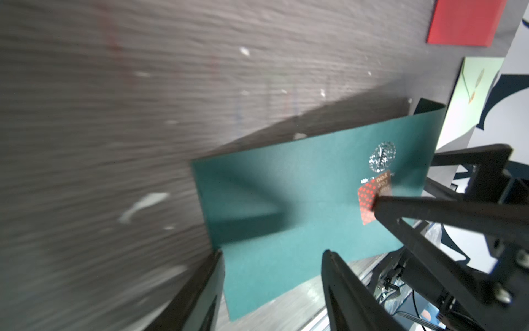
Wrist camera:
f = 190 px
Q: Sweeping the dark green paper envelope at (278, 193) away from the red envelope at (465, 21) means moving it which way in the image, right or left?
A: Left
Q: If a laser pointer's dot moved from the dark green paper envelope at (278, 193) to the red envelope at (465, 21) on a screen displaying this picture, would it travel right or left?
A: Right
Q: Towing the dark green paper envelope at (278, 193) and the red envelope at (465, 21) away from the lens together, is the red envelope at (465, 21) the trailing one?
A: No
